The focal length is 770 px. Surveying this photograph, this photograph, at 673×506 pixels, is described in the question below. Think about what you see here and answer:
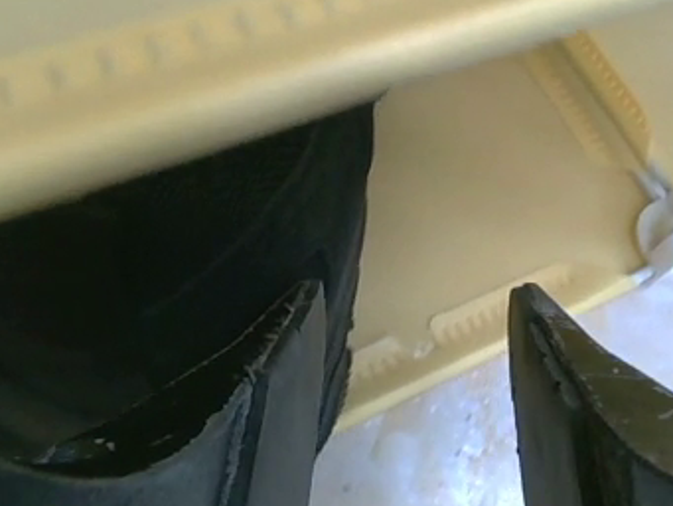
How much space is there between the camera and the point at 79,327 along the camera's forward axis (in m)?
0.130

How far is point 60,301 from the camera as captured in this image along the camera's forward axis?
12.8 centimetres

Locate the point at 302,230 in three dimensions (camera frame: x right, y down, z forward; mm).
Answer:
(-6, -4, 139)

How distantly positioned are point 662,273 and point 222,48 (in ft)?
0.646

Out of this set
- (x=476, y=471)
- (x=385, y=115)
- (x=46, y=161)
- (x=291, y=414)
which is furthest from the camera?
(x=385, y=115)

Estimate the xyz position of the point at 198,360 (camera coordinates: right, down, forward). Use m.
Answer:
(-0.024, 0.019, 0.139)

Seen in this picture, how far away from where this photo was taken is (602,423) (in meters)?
0.081

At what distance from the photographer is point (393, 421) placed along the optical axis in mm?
209

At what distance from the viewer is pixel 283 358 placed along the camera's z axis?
0.115 m

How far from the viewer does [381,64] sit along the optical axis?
0.066 meters

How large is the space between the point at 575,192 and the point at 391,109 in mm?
65

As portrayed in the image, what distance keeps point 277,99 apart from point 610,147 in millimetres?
210

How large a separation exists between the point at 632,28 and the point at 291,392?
17.1cm

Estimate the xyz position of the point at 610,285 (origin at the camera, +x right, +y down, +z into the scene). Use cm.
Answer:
(8.4, 1.0, 23.0)

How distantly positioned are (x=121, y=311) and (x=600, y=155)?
6.98 inches

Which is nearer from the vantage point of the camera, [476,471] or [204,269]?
[204,269]

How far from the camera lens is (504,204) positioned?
238mm

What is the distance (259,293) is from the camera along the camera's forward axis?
13.9cm

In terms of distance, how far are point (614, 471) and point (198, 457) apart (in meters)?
0.039

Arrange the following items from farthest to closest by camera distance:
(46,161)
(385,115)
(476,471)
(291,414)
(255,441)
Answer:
(385,115) → (476,471) → (291,414) → (255,441) → (46,161)

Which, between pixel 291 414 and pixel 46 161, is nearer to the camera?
pixel 46 161

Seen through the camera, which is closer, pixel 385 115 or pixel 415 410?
pixel 415 410

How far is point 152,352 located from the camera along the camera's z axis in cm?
13.3
